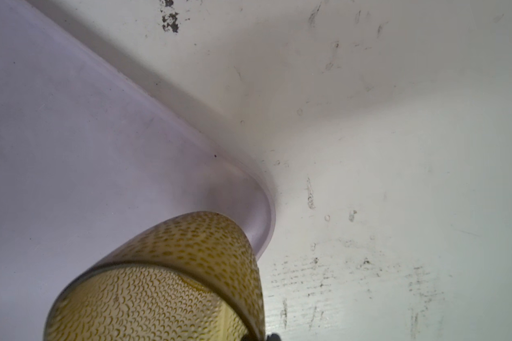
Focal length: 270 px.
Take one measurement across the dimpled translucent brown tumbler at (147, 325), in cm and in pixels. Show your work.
Physical size ≈ 6.9 cm
Endpoints: (46, 325), (264, 325)
Apparent size = 264 − 46 = 218 px
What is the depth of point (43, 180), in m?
0.19
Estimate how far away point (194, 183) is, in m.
0.19
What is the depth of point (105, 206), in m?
0.19
